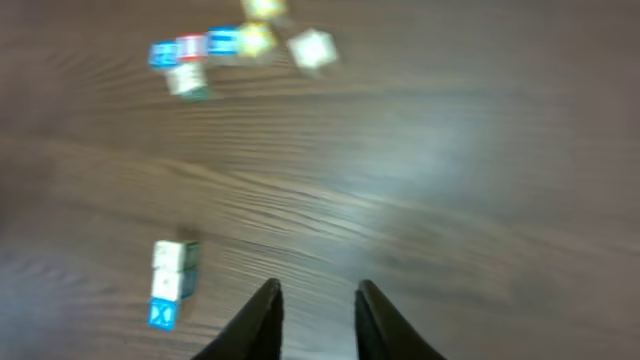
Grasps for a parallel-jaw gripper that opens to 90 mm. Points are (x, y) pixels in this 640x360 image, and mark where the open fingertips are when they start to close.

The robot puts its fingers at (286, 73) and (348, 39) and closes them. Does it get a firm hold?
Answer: Yes

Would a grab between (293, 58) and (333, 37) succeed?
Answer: Yes

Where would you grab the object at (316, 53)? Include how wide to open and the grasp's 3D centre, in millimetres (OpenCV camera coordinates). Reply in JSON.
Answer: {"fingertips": [[295, 70], [341, 46]], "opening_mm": 53, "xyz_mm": [1, -126, 339]}

